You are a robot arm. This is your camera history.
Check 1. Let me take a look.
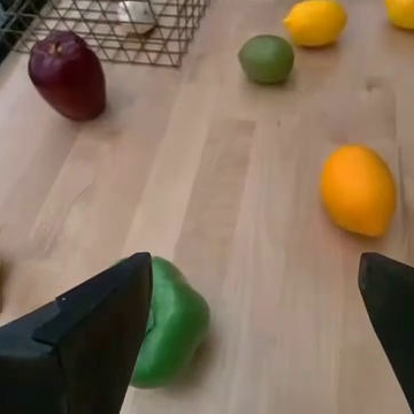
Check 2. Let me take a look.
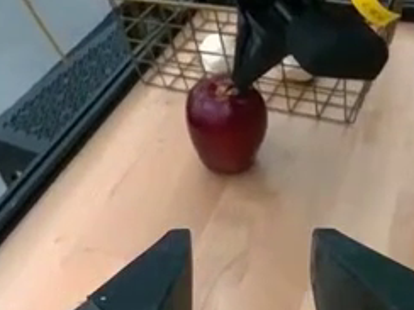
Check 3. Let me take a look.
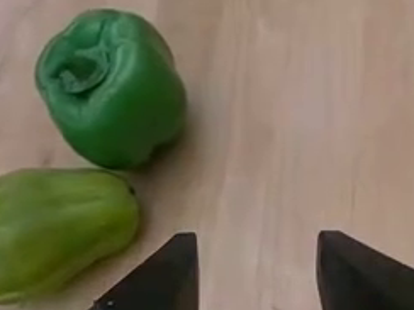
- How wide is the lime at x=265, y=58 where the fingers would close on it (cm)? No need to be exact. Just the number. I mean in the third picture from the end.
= 6
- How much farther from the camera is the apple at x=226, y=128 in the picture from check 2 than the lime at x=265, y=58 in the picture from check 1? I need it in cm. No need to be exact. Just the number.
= 6
